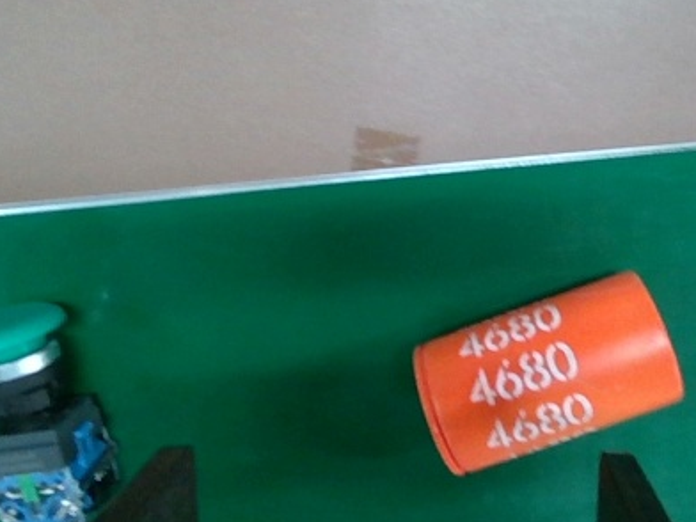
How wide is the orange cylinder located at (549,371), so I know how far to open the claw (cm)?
4.6 centimeters

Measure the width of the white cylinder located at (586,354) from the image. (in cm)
not in the image

